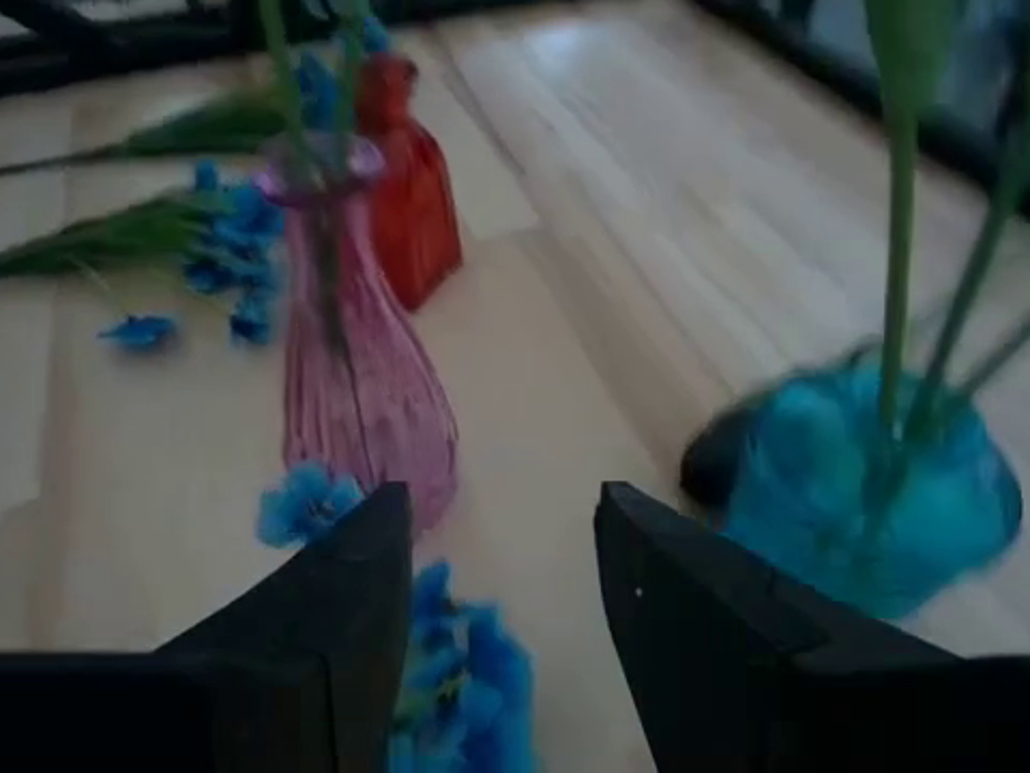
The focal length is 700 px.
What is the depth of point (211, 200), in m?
0.376
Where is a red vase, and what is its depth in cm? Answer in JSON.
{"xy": [417, 237], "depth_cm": 33.1}
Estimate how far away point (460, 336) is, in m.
0.341
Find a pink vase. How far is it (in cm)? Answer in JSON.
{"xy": [368, 411], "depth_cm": 22.6}
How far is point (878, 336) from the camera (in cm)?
32.9
